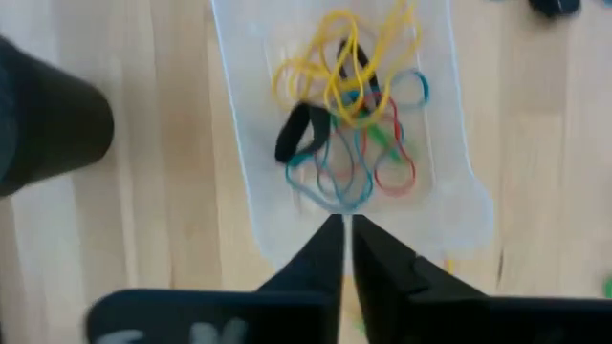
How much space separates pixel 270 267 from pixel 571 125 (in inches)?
10.57

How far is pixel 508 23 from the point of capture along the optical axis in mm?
234

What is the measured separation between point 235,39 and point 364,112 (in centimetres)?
12.5

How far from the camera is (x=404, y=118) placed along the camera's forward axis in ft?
0.818

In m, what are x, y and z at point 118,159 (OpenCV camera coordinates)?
(-0.176, -0.015, 0.283)

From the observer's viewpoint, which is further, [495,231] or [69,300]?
[69,300]

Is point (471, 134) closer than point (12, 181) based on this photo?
No

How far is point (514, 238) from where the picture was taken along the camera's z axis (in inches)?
9.80

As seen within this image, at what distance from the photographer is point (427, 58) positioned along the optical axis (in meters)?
0.243

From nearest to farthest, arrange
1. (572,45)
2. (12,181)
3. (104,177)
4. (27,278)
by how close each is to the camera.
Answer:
1. (12,181)
2. (572,45)
3. (104,177)
4. (27,278)

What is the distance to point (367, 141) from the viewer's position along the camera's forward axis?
254mm

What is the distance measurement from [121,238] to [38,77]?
0.153m

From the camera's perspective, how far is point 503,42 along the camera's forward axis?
236 mm

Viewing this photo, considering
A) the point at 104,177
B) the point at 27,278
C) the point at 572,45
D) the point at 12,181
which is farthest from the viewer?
the point at 27,278

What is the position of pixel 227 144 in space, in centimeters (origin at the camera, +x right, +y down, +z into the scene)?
(-7.1, -2.7, 27.0)

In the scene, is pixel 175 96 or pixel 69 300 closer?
pixel 175 96

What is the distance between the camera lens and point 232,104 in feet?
0.871

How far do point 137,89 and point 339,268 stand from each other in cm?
27.9

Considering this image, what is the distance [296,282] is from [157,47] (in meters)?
0.279

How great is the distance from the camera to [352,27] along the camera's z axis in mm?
246

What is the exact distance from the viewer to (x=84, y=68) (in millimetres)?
278

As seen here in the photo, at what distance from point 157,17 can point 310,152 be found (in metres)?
0.181

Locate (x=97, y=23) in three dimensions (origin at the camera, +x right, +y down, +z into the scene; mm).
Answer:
(-189, -136, 273)
